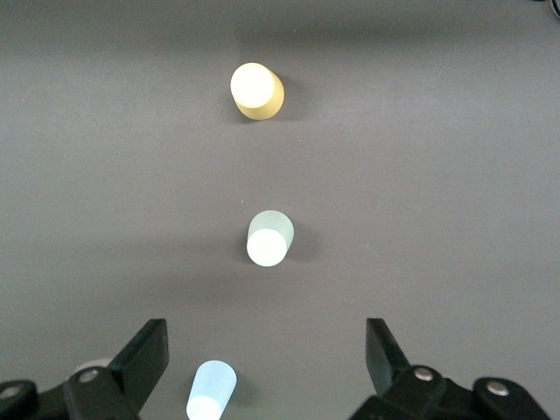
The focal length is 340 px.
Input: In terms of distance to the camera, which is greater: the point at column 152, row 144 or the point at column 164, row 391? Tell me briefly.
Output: The point at column 164, row 391, it's more distant.
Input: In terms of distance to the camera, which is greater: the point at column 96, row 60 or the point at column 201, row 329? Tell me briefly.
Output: The point at column 201, row 329, it's more distant.
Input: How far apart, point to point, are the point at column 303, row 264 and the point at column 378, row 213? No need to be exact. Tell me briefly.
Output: roughly 15 cm
